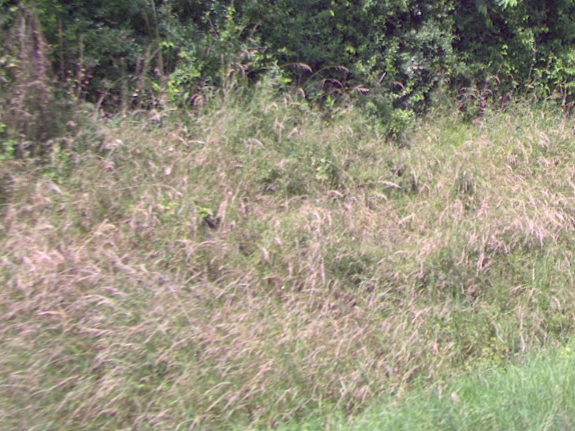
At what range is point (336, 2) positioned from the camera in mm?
8498

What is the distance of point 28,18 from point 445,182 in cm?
418

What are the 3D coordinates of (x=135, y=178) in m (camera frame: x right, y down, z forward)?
(-1.24, -0.30, 6.14)

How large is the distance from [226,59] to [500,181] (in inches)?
130

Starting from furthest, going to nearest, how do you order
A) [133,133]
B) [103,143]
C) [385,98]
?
[385,98]
[133,133]
[103,143]

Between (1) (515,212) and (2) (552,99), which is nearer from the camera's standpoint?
(1) (515,212)

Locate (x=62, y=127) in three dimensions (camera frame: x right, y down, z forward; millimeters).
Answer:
(-1811, -706, 6103)

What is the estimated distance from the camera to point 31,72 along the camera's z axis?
6021 mm

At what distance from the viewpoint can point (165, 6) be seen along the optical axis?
7475 mm

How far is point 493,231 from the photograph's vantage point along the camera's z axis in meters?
6.11

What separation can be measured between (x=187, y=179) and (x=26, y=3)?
205 centimetres

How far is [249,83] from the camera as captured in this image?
786cm

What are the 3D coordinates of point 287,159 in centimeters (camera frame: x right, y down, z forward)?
(1, -50, 662)

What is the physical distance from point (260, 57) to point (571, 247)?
12.8 ft

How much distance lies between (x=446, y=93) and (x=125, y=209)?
516 centimetres

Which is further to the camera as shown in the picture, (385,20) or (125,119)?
(385,20)

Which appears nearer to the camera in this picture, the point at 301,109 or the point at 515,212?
the point at 515,212

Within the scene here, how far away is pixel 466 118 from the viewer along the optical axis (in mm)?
9632

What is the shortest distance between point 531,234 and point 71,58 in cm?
456

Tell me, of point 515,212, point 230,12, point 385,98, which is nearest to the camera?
point 515,212

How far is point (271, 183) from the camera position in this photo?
6.04m

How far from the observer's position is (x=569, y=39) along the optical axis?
433 inches

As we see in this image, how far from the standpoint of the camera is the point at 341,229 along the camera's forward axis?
6151 millimetres
